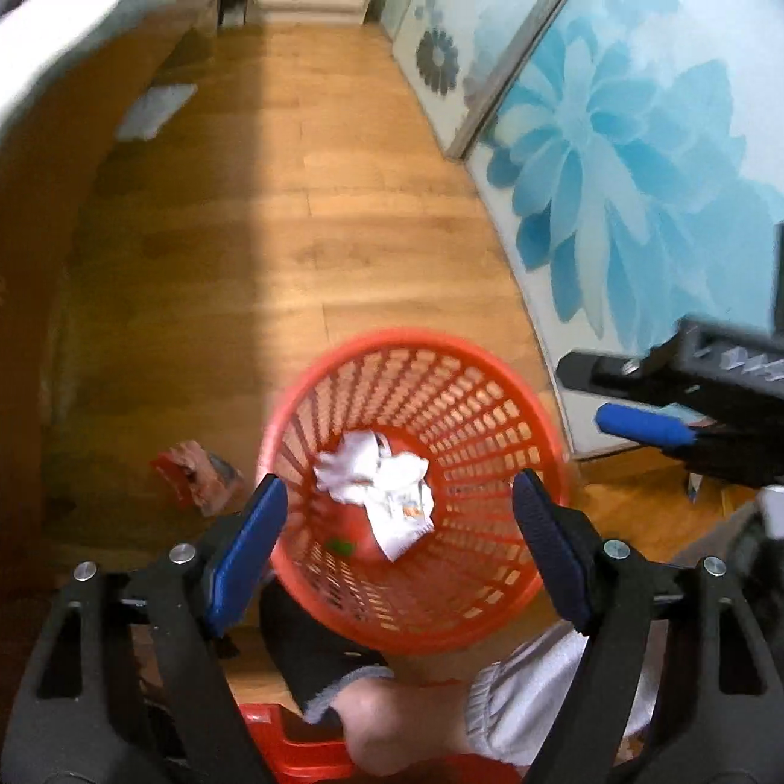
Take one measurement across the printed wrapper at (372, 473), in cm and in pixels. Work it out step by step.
Actual size ≈ 17.1 cm
Edges: (341, 441), (429, 532)
Apparent size = √((429 − 341)² + (532 − 441)²) = 127 px
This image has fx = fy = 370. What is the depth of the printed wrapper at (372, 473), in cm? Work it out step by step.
Distance = focal length × actual size / apparent size = 370 × 17.1 / 127 = 49.8 cm
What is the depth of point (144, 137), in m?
0.57
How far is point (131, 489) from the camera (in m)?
0.41
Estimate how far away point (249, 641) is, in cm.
39.3
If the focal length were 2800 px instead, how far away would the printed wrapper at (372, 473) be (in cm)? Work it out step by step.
Distance = focal length × actual size / apparent size = 2800 × 17.1 / 127 = 377.0 cm
